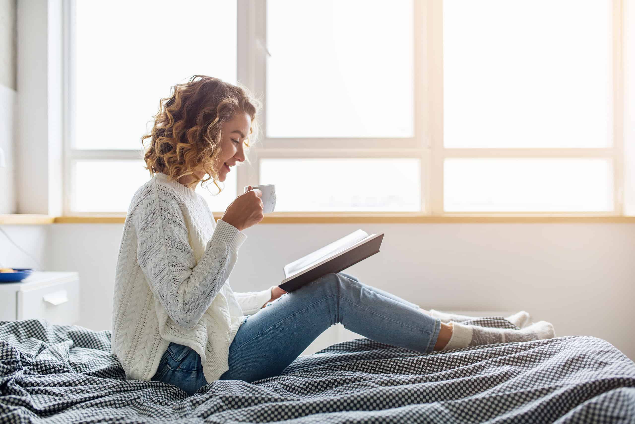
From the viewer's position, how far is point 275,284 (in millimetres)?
2100

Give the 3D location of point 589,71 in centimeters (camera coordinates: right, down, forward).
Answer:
(138, -71, 220)

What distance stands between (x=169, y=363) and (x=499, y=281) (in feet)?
5.19

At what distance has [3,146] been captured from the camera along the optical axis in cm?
205

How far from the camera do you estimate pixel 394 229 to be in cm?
208

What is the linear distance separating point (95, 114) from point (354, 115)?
139cm

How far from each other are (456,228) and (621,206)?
0.86 metres

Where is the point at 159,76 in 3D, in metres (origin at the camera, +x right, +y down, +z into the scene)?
(-0.84, -0.72, 2.30)

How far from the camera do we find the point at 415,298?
6.83 ft

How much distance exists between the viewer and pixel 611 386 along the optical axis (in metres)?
0.80

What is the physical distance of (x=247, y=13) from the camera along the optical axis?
220cm

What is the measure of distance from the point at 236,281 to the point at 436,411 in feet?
4.76

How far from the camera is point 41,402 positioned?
0.87m

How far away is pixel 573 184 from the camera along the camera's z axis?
7.29ft

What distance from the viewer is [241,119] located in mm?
1238

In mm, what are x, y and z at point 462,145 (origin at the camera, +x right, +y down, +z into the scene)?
(745, -341, 2219)

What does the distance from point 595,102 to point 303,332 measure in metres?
2.04

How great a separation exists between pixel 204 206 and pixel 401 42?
4.84ft
